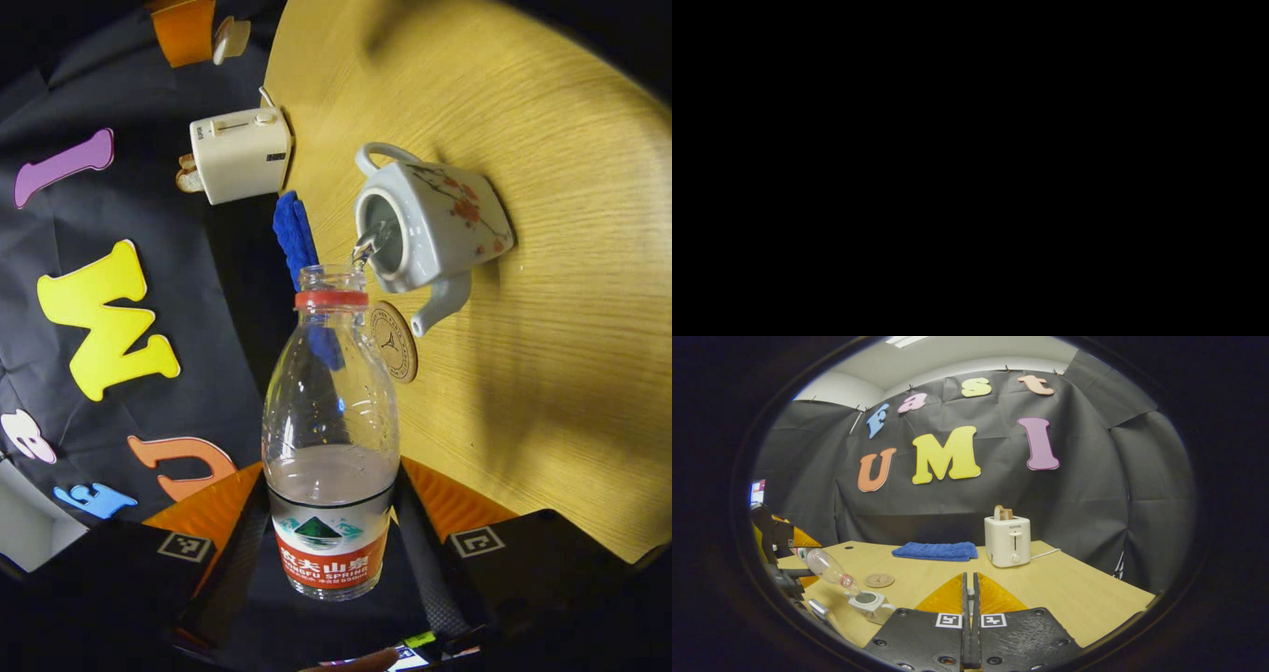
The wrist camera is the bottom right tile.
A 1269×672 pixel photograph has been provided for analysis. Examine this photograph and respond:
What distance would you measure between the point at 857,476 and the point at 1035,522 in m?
1.192

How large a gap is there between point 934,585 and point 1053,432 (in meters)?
0.823

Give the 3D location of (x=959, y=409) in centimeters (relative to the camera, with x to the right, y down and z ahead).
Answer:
(-7.9, -66.6, 70.9)

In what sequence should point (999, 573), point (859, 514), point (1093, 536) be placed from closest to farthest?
point (999, 573), point (1093, 536), point (859, 514)

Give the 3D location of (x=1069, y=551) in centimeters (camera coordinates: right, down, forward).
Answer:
(44.0, 22.5, 55.6)

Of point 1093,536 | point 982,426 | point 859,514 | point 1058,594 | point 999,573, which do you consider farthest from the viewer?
point 859,514

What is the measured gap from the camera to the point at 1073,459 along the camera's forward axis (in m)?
0.530

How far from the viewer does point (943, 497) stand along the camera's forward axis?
69.6cm

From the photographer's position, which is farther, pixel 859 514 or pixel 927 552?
pixel 859 514

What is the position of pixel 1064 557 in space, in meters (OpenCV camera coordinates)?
(0.313, 0.191, 0.415)

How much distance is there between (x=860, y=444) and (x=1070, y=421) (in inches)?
58.00

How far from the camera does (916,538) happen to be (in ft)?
2.372

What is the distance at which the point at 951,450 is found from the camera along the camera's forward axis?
2.273 feet

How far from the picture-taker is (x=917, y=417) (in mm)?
766

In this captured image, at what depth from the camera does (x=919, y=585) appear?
12.77 inches

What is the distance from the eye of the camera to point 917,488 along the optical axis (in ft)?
2.380

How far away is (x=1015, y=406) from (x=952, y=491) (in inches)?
25.40

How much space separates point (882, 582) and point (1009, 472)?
2.148 ft

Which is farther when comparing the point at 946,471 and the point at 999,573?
the point at 946,471

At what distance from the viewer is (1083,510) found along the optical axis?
52.8cm

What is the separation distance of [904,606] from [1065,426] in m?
0.965

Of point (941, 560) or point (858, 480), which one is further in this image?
point (858, 480)

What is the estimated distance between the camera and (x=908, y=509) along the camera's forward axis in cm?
72.3
